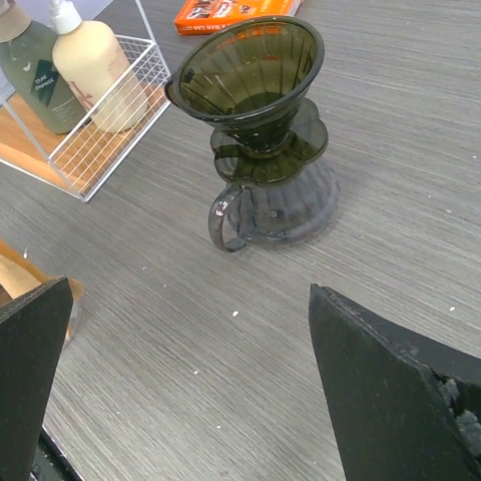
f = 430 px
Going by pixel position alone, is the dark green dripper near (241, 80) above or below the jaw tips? In the 2D image, the dark green dripper near (241, 80) is above the jaw tips.
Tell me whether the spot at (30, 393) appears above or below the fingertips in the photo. The spot at (30, 393) appears below the fingertips in the photo.
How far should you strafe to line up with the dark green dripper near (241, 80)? 3.9 cm to the right, more or less.
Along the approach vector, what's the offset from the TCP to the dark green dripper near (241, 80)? Approx. 23.5 cm.
